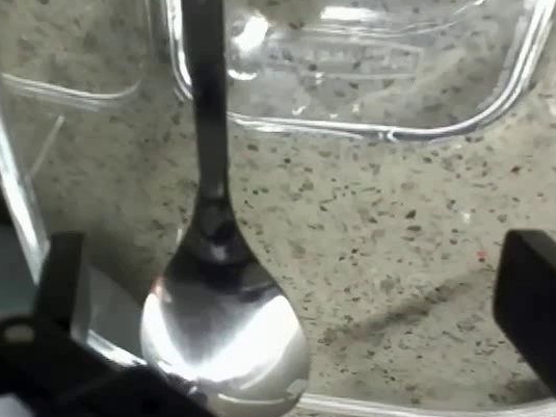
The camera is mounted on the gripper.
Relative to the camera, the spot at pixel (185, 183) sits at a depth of 0.259 m.
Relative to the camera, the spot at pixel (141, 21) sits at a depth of 0.209 m.
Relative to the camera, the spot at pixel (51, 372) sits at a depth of 0.103 m.
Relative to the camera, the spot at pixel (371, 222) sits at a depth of 0.266 m.
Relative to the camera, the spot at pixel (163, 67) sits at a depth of 0.221 m.
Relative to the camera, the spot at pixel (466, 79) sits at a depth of 0.217 m.
